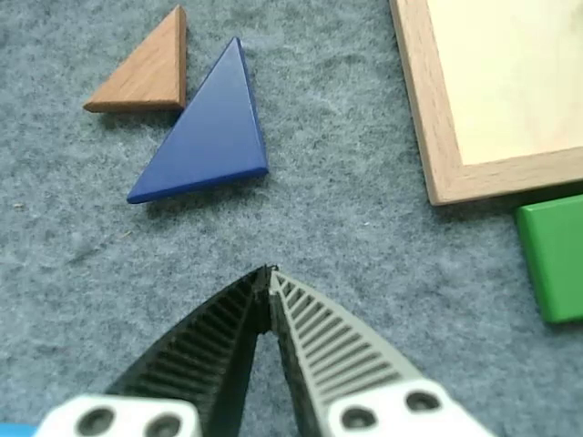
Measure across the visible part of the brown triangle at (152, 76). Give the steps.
Real size ≈ 2.5 cm
Edges: (129, 54), (183, 106)
Apparent size = √((183 - 129)² + (106 - 54)²) = 75 px
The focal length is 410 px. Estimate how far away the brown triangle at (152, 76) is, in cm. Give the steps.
Distance = focal length · real size / apparent size = 410 · 2.5 / 75 = 13.7 cm
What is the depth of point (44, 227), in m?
0.147
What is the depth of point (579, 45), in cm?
12.9
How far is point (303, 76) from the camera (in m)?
0.142
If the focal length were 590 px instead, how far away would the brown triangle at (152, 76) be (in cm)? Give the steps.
Distance = focal length · real size / apparent size = 590 · 2.5 / 75 = 19.7 cm
